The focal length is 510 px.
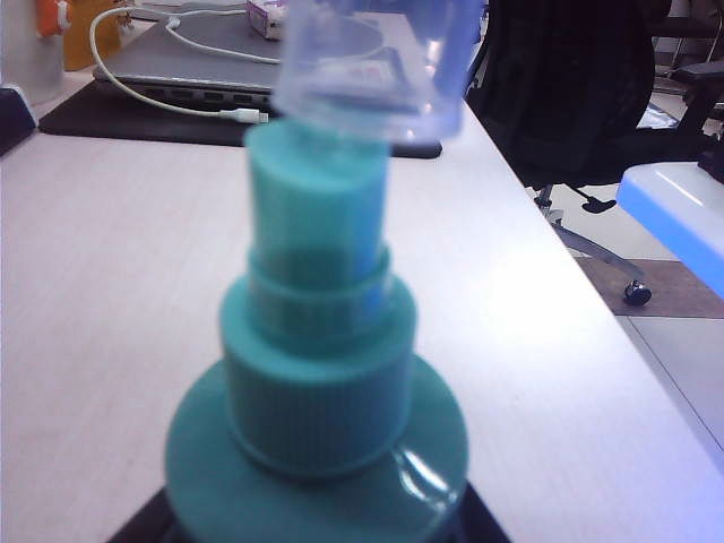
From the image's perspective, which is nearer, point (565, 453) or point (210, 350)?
point (565, 453)

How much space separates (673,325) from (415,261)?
143.6cm

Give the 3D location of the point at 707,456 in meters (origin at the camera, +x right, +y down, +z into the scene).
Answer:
(0.110, 0.060, 0.169)

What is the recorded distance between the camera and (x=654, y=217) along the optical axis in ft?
1.21

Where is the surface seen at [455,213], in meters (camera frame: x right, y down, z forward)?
(0.047, -0.034, 0.290)

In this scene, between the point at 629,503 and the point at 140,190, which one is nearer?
the point at 629,503

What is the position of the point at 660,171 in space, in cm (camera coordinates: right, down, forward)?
(21.9, -7.7, 39.2)

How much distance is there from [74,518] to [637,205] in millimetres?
392

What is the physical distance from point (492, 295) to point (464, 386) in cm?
5.8

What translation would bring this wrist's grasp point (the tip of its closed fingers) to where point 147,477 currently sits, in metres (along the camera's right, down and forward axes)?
(-0.054, 0.020, 0.052)

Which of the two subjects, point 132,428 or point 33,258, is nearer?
point 132,428

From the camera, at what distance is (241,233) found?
255 mm

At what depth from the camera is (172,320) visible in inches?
7.86

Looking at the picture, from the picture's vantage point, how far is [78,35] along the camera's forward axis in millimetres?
439

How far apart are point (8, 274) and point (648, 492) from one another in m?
0.25

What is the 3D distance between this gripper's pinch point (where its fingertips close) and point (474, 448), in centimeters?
8.3

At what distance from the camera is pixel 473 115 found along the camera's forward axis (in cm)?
42.5

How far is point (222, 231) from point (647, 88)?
1067 millimetres

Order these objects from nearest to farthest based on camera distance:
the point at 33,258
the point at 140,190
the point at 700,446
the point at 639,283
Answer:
the point at 700,446 → the point at 33,258 → the point at 140,190 → the point at 639,283

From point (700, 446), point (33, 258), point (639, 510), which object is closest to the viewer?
point (639, 510)

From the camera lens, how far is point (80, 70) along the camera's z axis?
1.460 ft

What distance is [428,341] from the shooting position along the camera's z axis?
202mm

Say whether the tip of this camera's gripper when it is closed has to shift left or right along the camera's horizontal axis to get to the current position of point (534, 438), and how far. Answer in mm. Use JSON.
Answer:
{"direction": "right", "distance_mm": 63}

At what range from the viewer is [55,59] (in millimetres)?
369

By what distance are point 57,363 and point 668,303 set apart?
1615 mm

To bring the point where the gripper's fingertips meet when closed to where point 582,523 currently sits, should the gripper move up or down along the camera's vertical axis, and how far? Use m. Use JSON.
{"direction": "down", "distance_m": 0.033}

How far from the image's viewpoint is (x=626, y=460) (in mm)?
165
